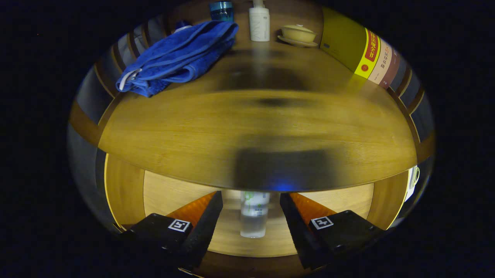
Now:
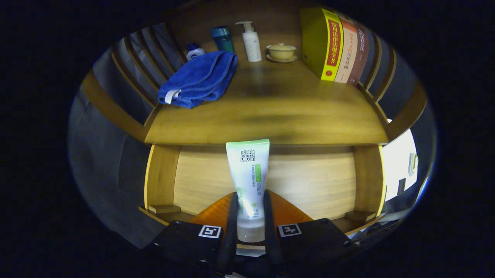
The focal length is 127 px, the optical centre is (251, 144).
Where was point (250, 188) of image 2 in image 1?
moved
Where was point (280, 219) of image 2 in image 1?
on the gripper
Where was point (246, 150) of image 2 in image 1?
moved
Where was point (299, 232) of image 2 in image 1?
on the gripper
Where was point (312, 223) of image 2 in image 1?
on the gripper
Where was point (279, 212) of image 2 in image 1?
on the gripper
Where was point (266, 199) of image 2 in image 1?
on the gripper
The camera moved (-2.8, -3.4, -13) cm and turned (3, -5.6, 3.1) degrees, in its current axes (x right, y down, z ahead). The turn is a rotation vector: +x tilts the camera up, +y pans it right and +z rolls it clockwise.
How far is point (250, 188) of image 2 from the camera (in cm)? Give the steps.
Same point in image 1: it moved, so can't triangulate
Depth ~ 11.9 cm
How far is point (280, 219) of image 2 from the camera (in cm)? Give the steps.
Same point in image 1: it moves with the camera, so can't triangulate
Depth ~ 7.7 cm
